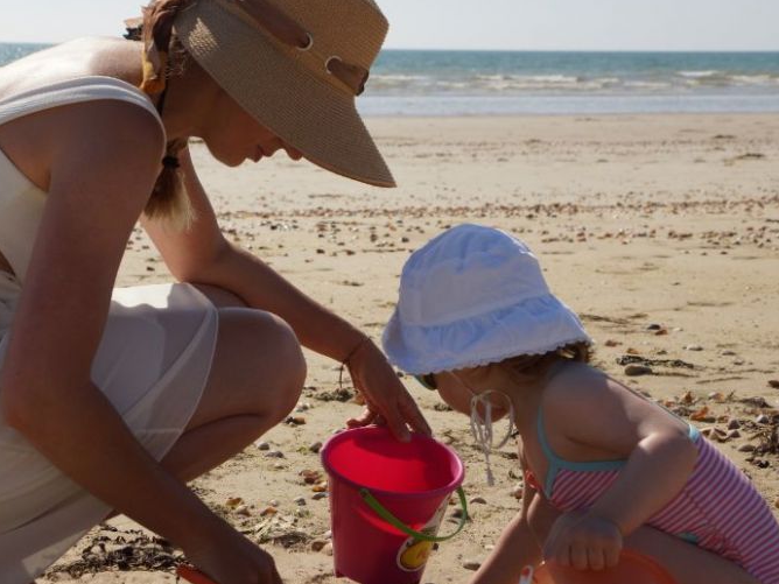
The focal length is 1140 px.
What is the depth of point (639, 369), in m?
4.301
